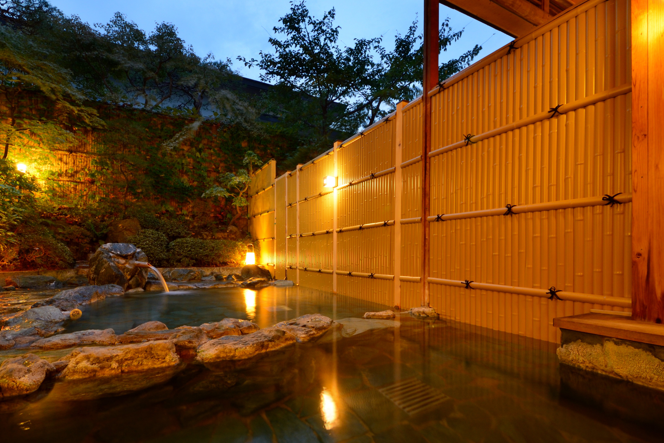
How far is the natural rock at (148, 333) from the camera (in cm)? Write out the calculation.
Edge pixels: (117, 336), (170, 331)
True size ≈ 40.8 cm
Apparent size = √((170 - 117)² + (336 - 331)²) = 53 px
Focal length ≈ 310 px
Distance from the camera = focal length · true size / apparent size = 310 · 40.8 / 53 = 238.6 cm
